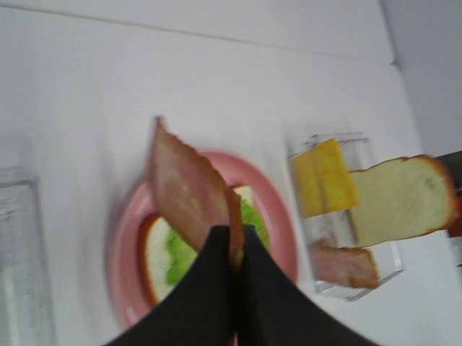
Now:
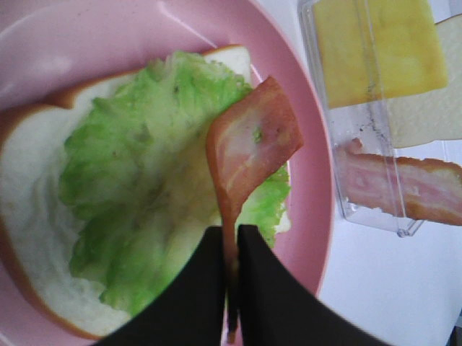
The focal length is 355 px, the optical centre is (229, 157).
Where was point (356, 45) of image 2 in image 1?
[314, 181]
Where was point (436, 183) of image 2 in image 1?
[361, 262]
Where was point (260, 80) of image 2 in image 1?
[257, 198]
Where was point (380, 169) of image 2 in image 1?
[333, 255]
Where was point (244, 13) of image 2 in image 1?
[248, 167]
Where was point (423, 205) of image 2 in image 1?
[356, 277]
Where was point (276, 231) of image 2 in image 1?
hidden
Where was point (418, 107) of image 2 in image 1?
[371, 221]
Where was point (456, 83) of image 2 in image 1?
[390, 206]
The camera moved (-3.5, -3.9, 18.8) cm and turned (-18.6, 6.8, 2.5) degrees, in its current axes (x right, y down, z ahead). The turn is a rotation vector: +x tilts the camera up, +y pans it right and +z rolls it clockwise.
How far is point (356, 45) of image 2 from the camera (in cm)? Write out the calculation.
Same point in image 1: (314, 181)
Lens distortion: small
Without the rotation = (314, 181) rotated by (18.6, -6.8, -2.5) degrees = (271, 61)
Parallax in x = 271 - 356 = -85 px
Pixels from centre = 271 - 229 = 42 px
Depth = (focal length * move right - pixels from centre * move ahead) / parallax = (355 * (-3.5) - 42 * 18.8) / (-85) = (-1242.5 - 789.6) / (-85) = -2032.1 / (-85) = 23.9 cm
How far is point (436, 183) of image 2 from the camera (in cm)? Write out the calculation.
Same point in image 1: (361, 262)
Lens distortion: small
Without the rotation = (361, 262) rotated by (18.6, -6.8, -2.5) degrees = (312, 138)
Parallax in x = 312 - 436 = -124 px
Pixels from centre = 312 - 229 = 83 px
Depth = (focal length * move right - pixels from centre * move ahead) / parallax = (355 * (-3.5) - 83 * 18.8) / (-124) = (-1242.5 - 1560.4) / (-124) = -2802.9 / (-124) = 22.6 cm
